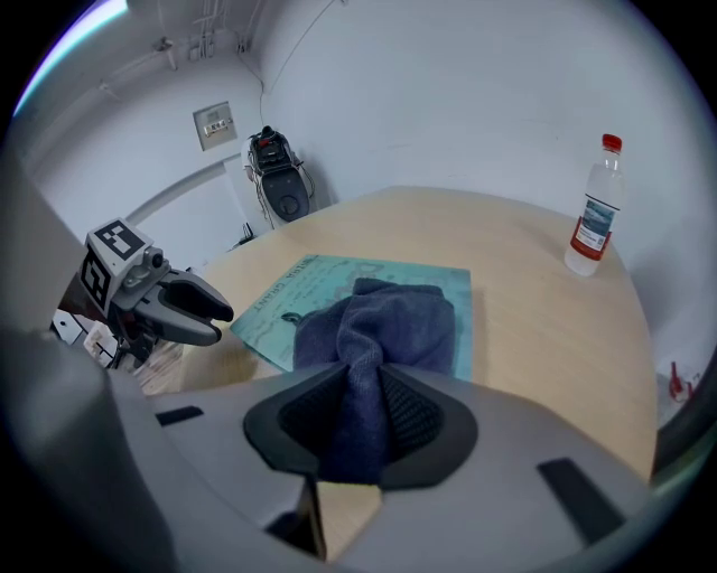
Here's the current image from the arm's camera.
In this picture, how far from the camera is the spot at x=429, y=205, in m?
Approximately 0.518 m

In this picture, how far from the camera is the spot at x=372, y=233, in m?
Approximately 0.400 m

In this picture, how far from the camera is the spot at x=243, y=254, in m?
Approximately 0.478 m

